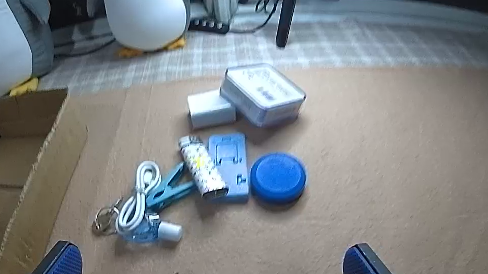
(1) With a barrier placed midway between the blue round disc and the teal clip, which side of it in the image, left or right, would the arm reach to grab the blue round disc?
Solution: right
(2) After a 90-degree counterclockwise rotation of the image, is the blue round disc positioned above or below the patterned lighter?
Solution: above
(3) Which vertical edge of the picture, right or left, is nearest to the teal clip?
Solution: left
